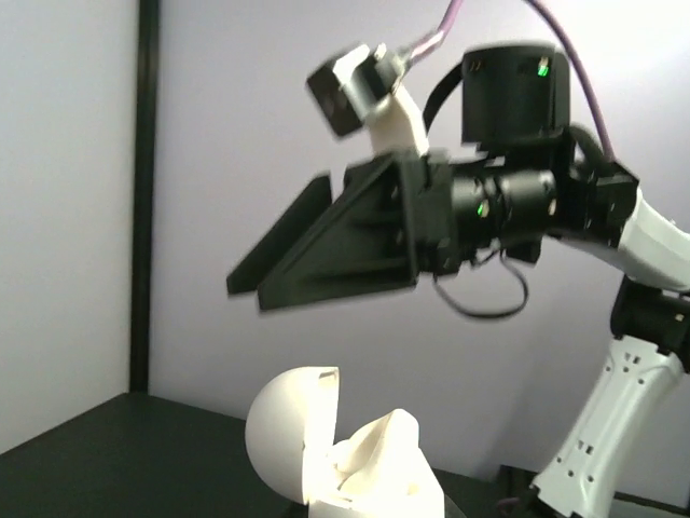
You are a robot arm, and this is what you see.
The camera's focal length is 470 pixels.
So how far away from us is the spot at pixel <147, 466> in this picture? In mm, please.
712

depth of the spot at pixel <436, 180>
In mm, please.
228

From where this photo was taken, how far away is the spot at pixel <662, 396>? In mm, please.
443

Which sits closer to the camera, the spot at pixel <314, 285> or the spot at pixel <118, 321>, in this frame?
spot at pixel <314, 285>

Looking at this photo, what's the depth of the spot at pixel <604, 392>? In mm, please.
456

Any idea how far the spot at pixel <604, 392> is from the spot at pixel <662, 396>? In mm, please.
55

Estimate depth: the spot at pixel <257, 216>. In mm, please.
852

Estimate, in the real 3D scene, the distance from the spot at pixel <436, 180> to the spot at pixel <314, 285>. In mm, please.
78

